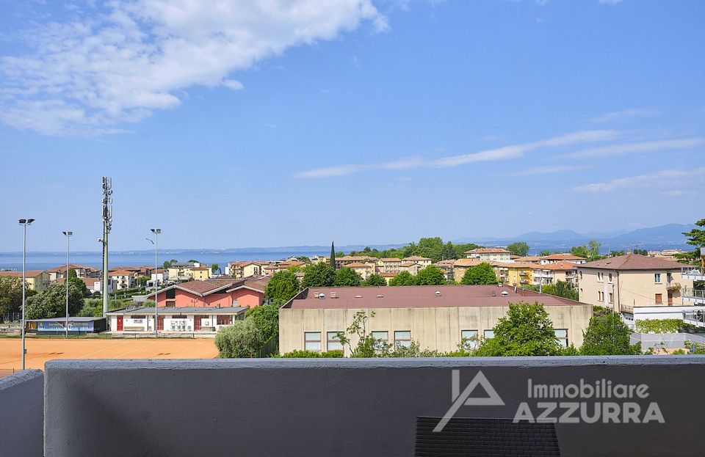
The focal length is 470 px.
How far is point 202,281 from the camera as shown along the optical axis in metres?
47.4

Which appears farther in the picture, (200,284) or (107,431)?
(200,284)

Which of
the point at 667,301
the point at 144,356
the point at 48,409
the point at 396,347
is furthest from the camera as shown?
the point at 667,301

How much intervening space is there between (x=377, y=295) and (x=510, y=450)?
78.0ft

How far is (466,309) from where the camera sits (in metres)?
17.3

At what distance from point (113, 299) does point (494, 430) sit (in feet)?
179

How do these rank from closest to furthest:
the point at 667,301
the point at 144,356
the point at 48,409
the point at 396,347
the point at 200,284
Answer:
the point at 48,409 < the point at 396,347 < the point at 144,356 < the point at 667,301 < the point at 200,284

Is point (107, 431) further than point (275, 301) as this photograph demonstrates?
No

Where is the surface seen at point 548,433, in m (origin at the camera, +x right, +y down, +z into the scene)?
(1.05, 1.10, 2.51)

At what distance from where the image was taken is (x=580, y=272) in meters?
36.8

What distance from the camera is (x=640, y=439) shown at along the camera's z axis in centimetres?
266

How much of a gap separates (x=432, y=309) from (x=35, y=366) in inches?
680

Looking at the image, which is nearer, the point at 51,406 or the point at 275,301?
the point at 51,406

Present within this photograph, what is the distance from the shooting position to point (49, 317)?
3544cm

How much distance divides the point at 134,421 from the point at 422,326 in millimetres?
15319

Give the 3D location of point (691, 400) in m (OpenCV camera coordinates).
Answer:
(1.91, 0.97, 2.65)

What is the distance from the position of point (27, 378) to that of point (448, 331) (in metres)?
16.0

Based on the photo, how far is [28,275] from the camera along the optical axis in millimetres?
53125

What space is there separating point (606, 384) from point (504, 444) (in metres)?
0.71

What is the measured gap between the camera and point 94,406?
2.56 metres

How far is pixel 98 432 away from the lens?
2.57m

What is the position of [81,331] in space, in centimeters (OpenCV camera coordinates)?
(-1814, 687, 3138)

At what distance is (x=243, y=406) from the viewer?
2617 millimetres
